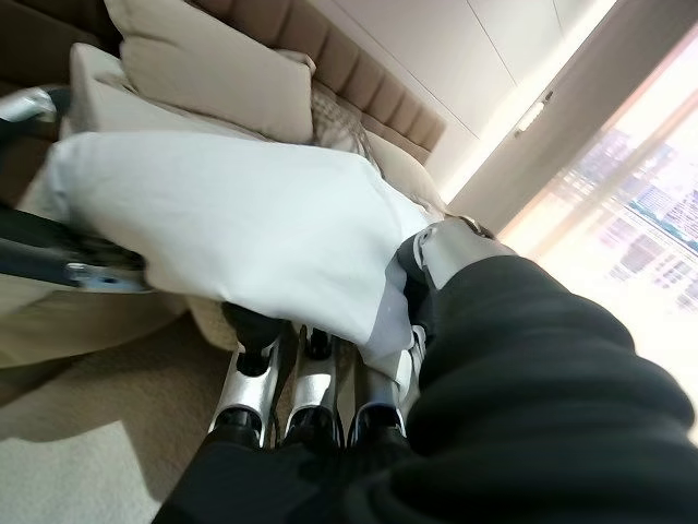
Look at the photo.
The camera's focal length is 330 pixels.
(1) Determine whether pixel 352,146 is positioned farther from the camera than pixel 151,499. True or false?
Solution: True.
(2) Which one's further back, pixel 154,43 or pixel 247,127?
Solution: pixel 247,127
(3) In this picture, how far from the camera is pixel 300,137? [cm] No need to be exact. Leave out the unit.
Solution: 117
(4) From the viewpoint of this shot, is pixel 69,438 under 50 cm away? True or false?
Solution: True.
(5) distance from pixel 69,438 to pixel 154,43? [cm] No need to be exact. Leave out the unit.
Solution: 96
